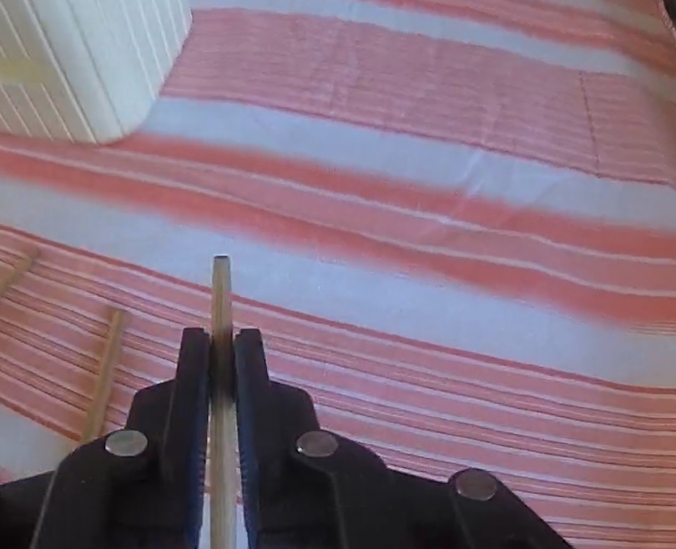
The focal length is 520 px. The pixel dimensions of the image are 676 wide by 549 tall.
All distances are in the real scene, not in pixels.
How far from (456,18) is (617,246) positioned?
0.591 ft

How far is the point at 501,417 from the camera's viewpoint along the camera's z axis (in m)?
0.205

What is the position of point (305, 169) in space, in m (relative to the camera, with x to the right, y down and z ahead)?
(-0.015, -0.052, 0.251)

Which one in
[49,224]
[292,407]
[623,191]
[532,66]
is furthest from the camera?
[532,66]

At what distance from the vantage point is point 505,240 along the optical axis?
0.784ft

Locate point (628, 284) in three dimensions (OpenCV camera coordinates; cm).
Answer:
(14.8, 1.0, 22.9)

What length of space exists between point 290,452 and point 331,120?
8.48 inches

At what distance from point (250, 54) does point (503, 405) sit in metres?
0.236

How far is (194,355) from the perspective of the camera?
0.107 m

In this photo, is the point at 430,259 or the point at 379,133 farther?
the point at 379,133

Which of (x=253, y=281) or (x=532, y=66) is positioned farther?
(x=532, y=66)

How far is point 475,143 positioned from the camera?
262mm

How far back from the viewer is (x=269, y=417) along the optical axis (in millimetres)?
89

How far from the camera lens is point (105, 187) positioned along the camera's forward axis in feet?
0.789

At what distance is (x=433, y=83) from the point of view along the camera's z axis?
27.9 centimetres

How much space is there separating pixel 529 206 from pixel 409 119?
0.260 feet

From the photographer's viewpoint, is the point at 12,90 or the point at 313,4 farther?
the point at 313,4

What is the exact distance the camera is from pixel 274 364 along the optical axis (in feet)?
0.694

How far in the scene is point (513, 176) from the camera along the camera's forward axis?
25.4 cm

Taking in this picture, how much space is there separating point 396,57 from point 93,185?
0.623 ft

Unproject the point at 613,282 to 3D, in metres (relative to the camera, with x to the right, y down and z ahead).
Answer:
(0.139, 0.008, 0.230)

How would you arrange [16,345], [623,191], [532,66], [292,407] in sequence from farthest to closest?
[532,66]
[623,191]
[16,345]
[292,407]

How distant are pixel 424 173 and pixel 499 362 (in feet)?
0.328
